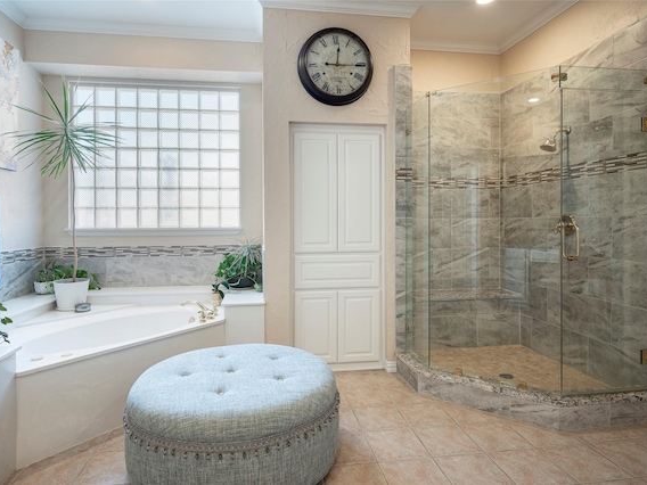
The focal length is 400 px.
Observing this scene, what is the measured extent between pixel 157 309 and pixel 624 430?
3.16 m

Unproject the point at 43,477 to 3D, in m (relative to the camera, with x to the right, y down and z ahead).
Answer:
(-1.27, 1.07, 1.78)

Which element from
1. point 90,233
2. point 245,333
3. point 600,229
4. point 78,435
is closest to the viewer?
point 78,435

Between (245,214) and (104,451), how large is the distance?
218 centimetres

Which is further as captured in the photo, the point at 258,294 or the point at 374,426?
the point at 258,294

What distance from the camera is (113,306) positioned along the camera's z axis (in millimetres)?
3166

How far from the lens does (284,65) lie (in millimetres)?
2949

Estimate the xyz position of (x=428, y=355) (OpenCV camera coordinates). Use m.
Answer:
(0.73, 0.79, 2.79)

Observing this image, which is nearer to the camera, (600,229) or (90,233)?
(600,229)

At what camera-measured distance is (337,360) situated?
3091mm

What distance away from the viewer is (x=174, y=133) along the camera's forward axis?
3.61 m

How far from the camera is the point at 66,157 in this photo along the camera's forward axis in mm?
3061

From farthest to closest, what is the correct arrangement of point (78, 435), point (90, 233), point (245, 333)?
point (90, 233)
point (245, 333)
point (78, 435)

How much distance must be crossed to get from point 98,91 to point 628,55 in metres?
4.02

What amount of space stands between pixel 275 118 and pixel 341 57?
0.69 meters

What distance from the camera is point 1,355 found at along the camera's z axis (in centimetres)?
173

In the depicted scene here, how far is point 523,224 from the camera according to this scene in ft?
8.90

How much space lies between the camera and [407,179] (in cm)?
309

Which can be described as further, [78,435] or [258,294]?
[258,294]

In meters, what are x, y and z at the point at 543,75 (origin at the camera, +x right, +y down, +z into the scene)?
(1.39, -1.06, 2.55)

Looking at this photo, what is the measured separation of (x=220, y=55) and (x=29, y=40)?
1504 millimetres

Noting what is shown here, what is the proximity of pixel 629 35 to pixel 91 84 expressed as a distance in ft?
13.3

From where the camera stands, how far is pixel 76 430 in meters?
2.05
